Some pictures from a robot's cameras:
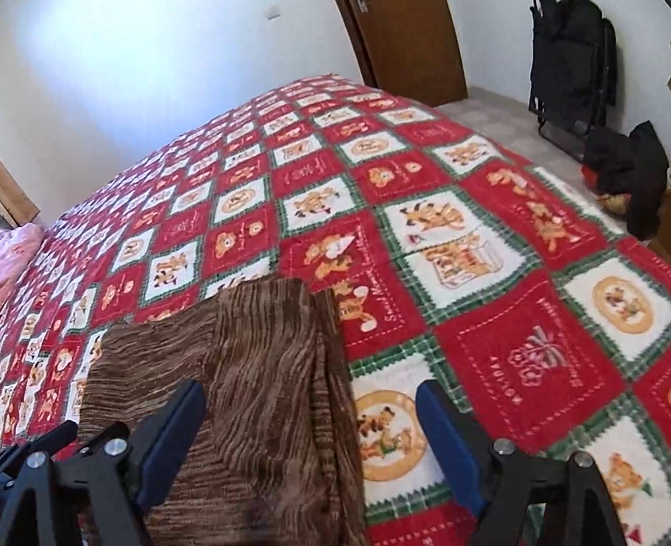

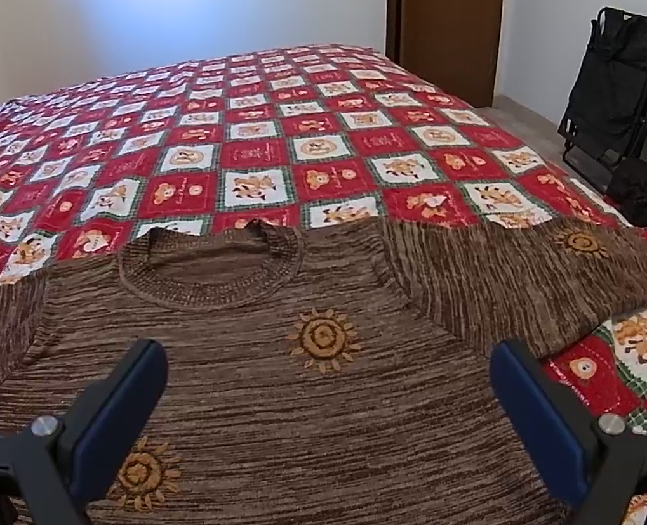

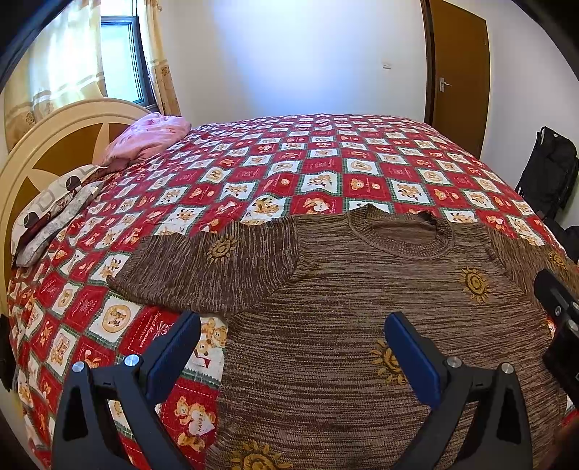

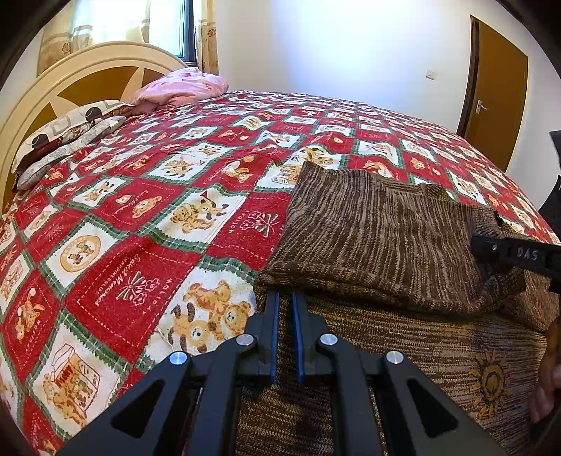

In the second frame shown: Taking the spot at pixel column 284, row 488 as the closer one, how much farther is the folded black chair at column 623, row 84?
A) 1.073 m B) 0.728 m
A)
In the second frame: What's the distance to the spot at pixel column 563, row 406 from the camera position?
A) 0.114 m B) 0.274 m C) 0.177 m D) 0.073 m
D)
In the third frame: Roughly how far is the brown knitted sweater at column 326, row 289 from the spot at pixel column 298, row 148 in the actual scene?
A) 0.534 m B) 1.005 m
A)
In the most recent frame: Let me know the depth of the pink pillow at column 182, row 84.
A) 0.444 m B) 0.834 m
B)
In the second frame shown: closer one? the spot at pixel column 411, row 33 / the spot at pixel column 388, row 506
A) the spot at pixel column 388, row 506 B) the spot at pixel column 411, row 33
A)
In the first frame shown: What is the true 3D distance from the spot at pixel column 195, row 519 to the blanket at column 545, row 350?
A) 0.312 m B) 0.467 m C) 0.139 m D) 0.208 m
D)
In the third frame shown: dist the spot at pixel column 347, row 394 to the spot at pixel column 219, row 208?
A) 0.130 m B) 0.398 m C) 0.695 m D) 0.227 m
B)
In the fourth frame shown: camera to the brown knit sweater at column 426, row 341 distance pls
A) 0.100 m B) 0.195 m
A)
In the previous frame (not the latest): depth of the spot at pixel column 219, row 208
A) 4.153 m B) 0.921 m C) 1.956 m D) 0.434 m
D)
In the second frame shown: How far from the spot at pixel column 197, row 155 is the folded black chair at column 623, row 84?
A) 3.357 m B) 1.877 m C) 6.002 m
B)
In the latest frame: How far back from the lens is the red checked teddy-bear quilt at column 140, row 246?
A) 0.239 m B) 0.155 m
B)
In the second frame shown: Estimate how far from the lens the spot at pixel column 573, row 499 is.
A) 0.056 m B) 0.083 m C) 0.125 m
A)
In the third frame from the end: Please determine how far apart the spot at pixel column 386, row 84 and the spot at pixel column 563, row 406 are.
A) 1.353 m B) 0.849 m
B)
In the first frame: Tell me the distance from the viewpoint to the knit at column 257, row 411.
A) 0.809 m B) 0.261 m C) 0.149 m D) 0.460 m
C)
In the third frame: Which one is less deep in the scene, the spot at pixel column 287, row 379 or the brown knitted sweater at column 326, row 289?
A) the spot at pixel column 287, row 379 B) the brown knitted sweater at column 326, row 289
A)
